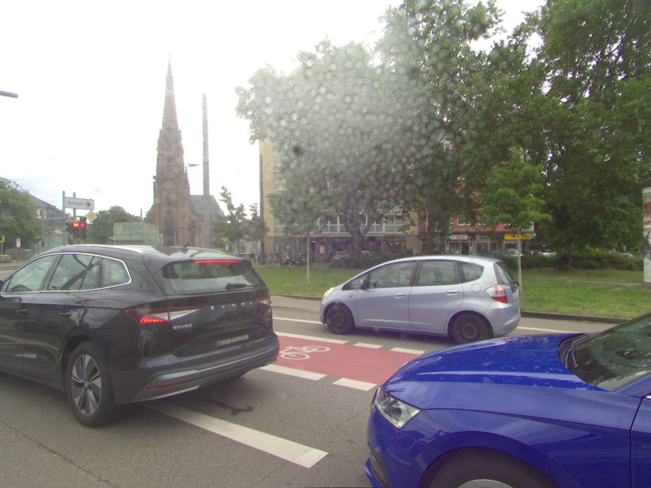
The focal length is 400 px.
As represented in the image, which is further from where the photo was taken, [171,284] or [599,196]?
[599,196]

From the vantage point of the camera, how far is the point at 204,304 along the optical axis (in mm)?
3622

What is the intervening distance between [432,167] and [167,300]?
2919 cm

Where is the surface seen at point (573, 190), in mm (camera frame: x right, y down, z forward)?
(16470, -3420, 25929)

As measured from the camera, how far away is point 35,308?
4.13 metres

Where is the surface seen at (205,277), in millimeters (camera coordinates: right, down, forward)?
(-1160, 311, 3925)

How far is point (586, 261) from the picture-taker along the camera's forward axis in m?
28.4

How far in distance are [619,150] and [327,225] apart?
112 ft

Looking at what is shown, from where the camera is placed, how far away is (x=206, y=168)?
23.3 m

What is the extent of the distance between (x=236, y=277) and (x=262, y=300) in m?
0.48

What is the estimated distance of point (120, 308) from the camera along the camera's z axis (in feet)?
11.4

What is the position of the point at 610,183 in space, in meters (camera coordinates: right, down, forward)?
(18.34, -3.76, 25.01)

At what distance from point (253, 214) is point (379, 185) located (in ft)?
47.1

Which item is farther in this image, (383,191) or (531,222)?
(383,191)

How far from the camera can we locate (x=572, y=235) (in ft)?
77.4

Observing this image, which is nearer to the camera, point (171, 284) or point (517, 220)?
point (171, 284)

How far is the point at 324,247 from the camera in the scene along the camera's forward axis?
167 ft

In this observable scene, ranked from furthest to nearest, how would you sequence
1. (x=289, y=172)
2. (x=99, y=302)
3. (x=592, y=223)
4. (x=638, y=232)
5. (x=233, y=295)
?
(x=289, y=172), (x=592, y=223), (x=638, y=232), (x=233, y=295), (x=99, y=302)

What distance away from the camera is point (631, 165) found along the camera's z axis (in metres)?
22.2

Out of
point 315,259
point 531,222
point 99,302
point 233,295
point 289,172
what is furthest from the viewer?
point 315,259

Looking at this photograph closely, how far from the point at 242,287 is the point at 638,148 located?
21752 mm

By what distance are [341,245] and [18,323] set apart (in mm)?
48128

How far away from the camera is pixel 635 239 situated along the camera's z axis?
2189 centimetres
